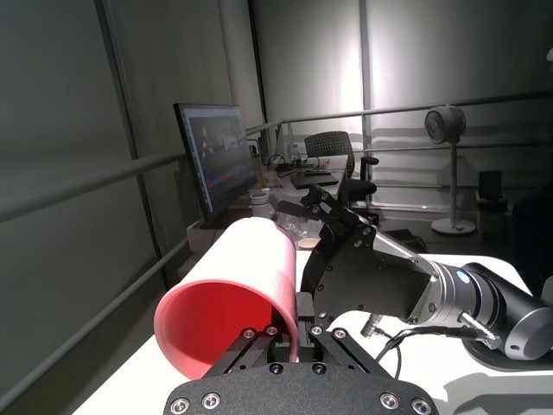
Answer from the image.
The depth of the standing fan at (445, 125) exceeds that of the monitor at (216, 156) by 3.9ft.
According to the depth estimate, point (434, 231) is 9.4ft from the camera.
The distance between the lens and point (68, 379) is 3.4ft.
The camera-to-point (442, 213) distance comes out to 10.3ft.
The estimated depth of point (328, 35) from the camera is 9.7ft.
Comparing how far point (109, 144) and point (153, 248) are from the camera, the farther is point (153, 248).
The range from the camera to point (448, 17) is 8.6ft.
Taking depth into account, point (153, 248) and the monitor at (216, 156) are 1.7ft apart.
